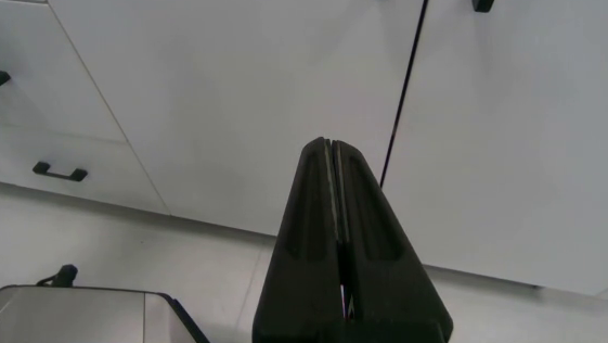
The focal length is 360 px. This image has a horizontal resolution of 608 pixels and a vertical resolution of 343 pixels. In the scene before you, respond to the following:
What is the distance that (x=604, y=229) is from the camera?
0.534m

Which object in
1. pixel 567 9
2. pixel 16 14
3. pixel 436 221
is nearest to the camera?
pixel 567 9

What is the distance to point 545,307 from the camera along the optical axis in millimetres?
744

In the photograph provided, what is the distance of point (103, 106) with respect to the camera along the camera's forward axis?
50.9cm

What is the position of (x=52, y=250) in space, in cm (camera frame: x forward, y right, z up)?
(80.2, -56.8, -17.8)

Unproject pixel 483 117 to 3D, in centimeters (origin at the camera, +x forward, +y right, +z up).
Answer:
(41.0, 21.0, 6.3)

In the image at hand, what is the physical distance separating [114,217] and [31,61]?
0.476 meters

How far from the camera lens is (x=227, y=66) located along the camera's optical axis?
41.4cm

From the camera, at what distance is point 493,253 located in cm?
64.5

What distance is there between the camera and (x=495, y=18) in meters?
0.319

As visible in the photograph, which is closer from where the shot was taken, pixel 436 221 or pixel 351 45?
pixel 351 45

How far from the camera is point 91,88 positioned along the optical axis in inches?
19.02

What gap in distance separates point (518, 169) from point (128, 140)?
57.3cm

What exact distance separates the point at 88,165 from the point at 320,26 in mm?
521

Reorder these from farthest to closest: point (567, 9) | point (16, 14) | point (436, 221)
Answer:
point (436, 221) → point (16, 14) → point (567, 9)

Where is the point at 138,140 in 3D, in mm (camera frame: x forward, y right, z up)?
(557, -261, 49)

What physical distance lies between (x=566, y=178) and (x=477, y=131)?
15.1cm

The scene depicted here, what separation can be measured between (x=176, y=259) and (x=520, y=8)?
757 mm

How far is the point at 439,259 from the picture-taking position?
0.697 m

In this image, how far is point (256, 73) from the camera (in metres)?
0.415

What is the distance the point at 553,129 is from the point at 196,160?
1.609ft

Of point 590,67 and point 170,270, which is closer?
point 590,67

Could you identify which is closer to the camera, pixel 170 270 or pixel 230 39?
pixel 230 39
